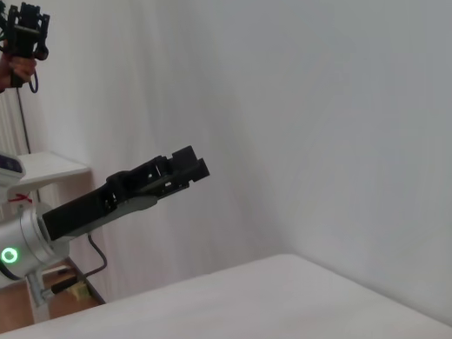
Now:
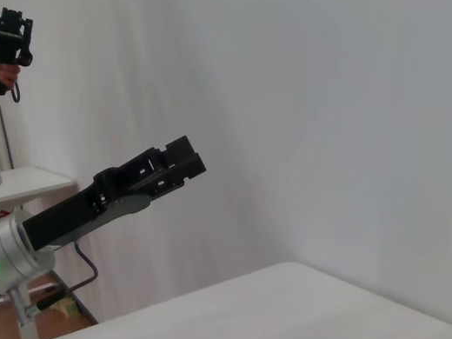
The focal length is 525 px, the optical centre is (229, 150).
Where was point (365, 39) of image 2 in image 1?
[362, 48]
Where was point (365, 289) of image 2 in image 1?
[356, 282]
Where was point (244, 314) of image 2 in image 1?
[241, 301]
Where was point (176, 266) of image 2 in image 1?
[183, 254]
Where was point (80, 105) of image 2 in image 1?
[95, 95]
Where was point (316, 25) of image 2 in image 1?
[318, 32]
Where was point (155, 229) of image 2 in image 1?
[163, 218]
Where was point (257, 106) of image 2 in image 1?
[262, 105]
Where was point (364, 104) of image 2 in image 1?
[359, 109]
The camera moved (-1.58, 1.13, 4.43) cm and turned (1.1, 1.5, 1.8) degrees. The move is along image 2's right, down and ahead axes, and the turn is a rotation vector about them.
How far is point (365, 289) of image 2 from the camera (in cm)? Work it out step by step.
In image 1: (356, 282)
Lens distortion: small
Corrected for the turn = (356, 282) rotated by (-1.1, -1.5, -1.8) degrees = (346, 288)
Parallax in x = 346 - 365 = -19 px
Pixels from centre = 346 - 229 = 117 px
Depth = (focal length * move right - pixels from centre * move ahead) / parallax = (525 * (-1.58) - 117 * 4.43) / (-19) = (-829.5 - 518.31) / (-19) = -1347.81 / (-19) = 70.9 cm
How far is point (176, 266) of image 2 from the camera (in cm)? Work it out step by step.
In image 1: (183, 254)
Lens distortion: small
Corrected for the turn = (183, 254) rotated by (-1.1, -1.5, -1.8) degrees = (172, 266)
Parallax in x = 172 - 176 = -4 px, too small to triangulate
Estimated depth ≈ 125.0 cm
